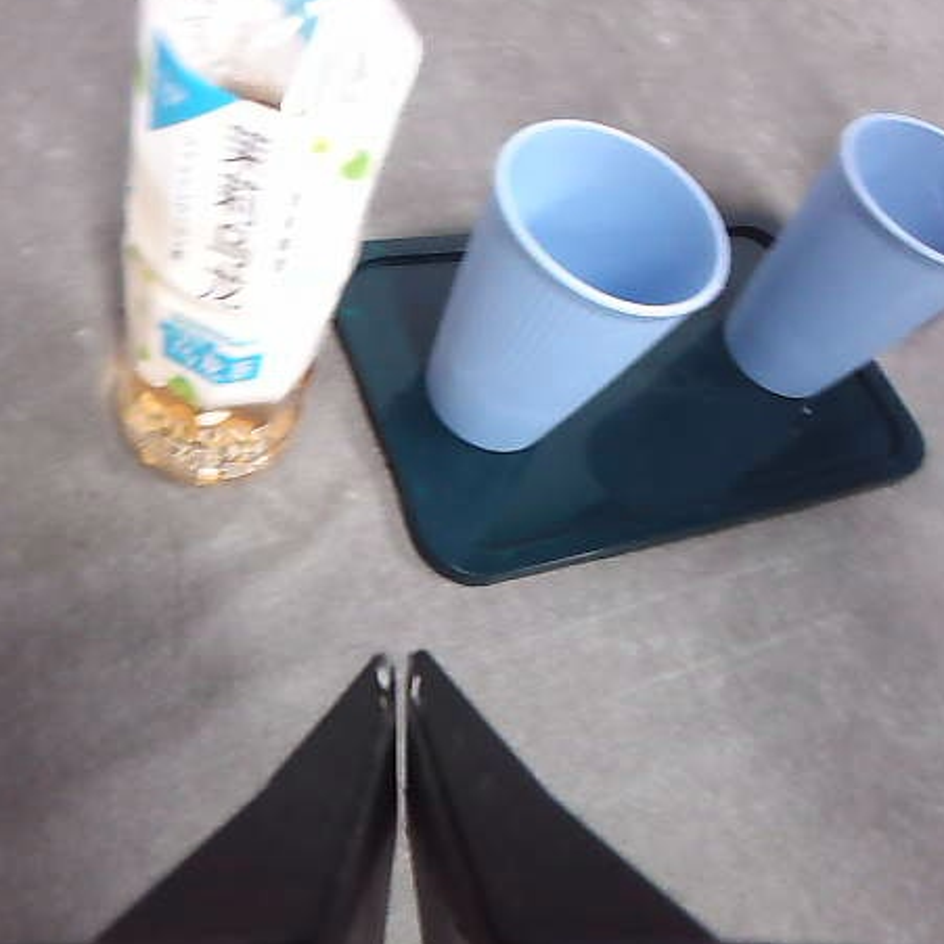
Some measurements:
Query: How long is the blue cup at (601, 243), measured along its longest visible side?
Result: Around 11.9 cm
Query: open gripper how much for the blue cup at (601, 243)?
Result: Around 7.6 cm
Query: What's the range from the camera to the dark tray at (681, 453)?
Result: Around 42.6 cm
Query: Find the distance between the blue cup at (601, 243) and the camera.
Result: Around 36.9 cm
